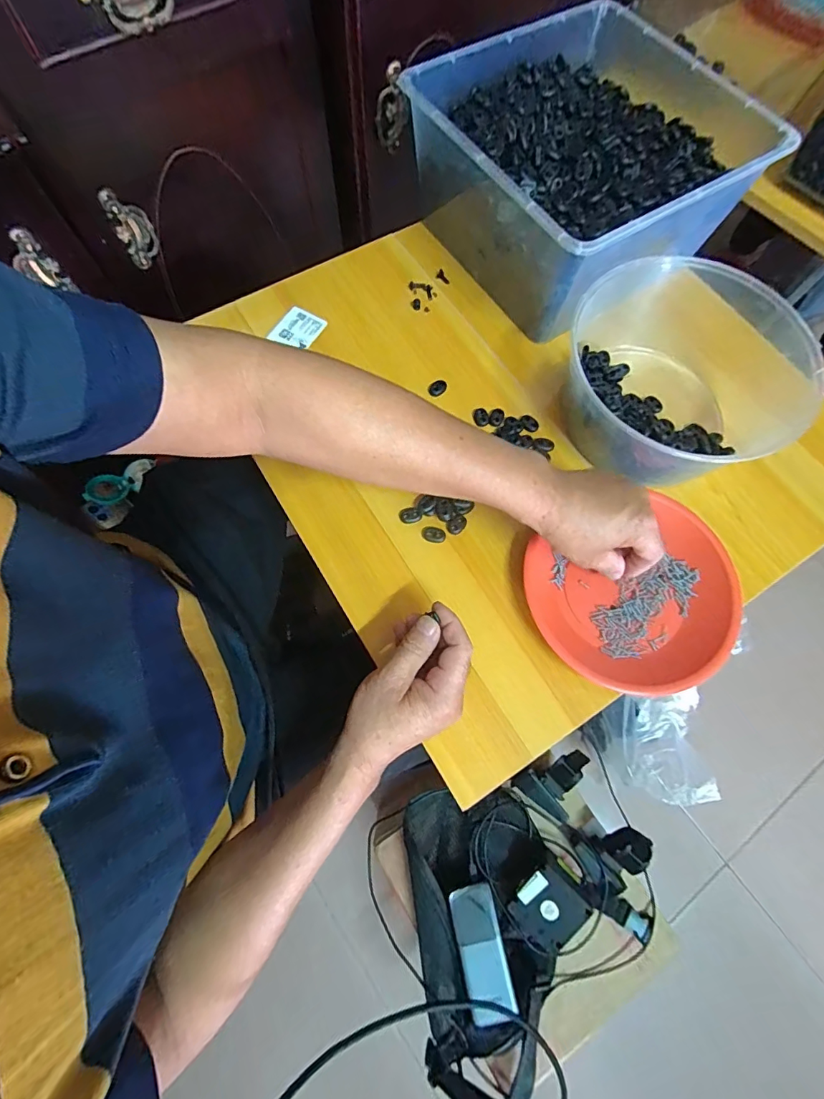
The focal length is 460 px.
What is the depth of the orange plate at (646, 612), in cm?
43.1
